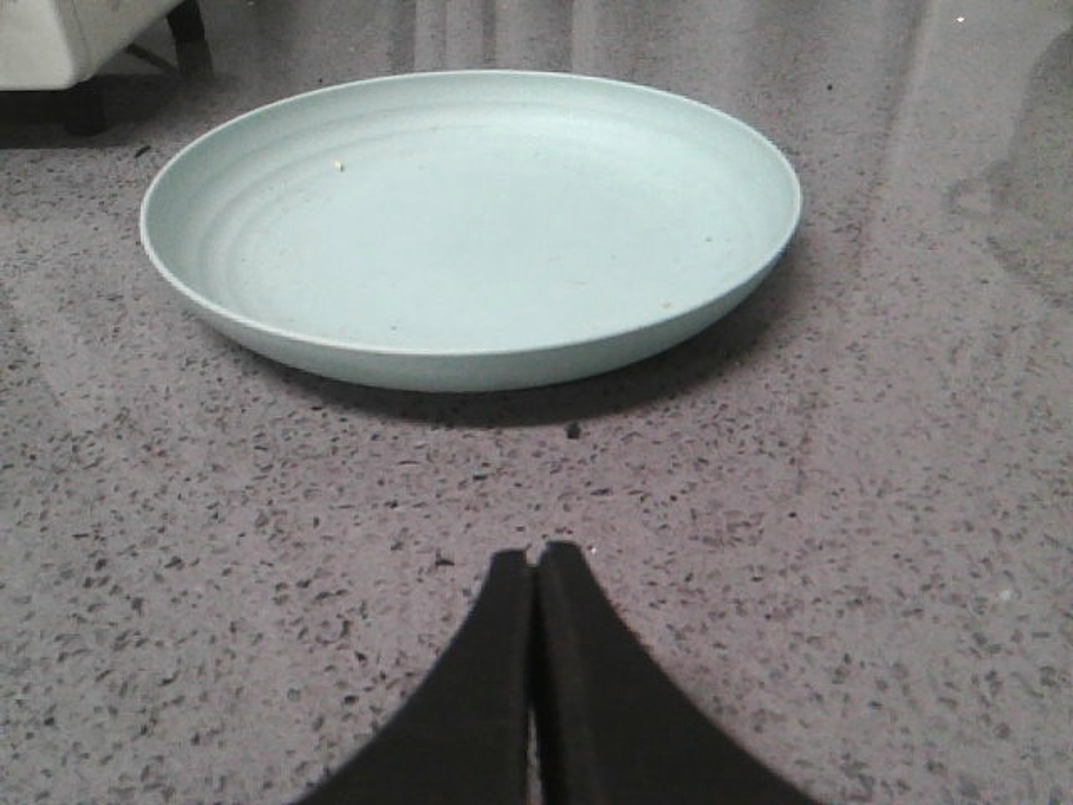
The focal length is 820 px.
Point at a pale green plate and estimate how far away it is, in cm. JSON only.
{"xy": [470, 227], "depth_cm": 28.2}
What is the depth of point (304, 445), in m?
0.20
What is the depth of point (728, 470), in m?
0.19
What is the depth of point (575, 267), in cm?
26.1
